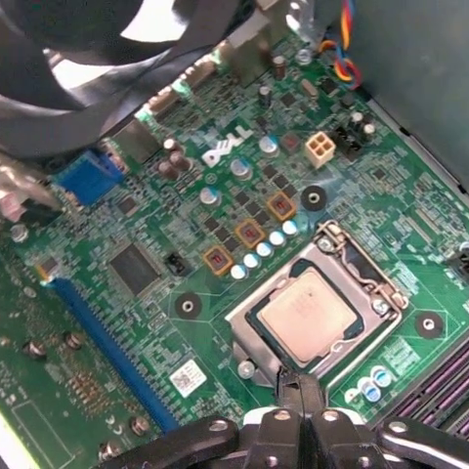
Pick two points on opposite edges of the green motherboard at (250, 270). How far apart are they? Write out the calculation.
Physical size ≈ 17.9 cm
Edges: (21, 438), (413, 153)
Apparent size = √((413 − 21)² + (438 − 153)²) = 485 px
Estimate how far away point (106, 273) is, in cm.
17.6
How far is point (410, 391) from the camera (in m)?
0.159
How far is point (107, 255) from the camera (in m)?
0.177
